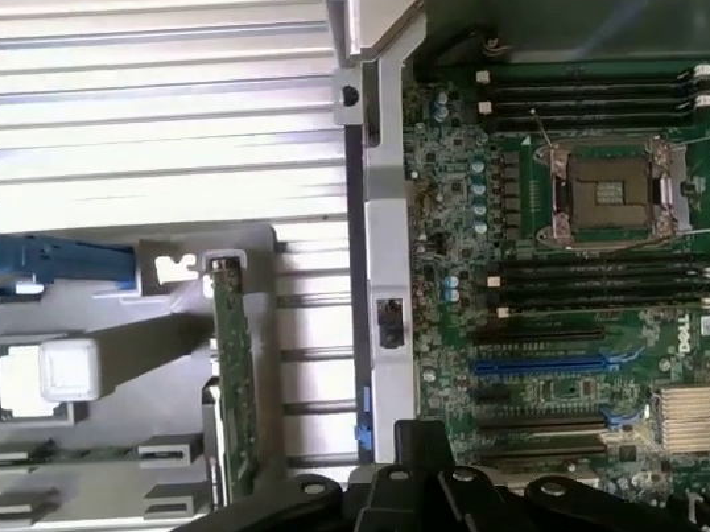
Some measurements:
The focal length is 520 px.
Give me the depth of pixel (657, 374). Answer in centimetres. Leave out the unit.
34.6
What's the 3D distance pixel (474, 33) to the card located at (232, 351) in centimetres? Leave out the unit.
24.1
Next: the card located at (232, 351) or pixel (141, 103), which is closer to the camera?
card located at (232, 351)
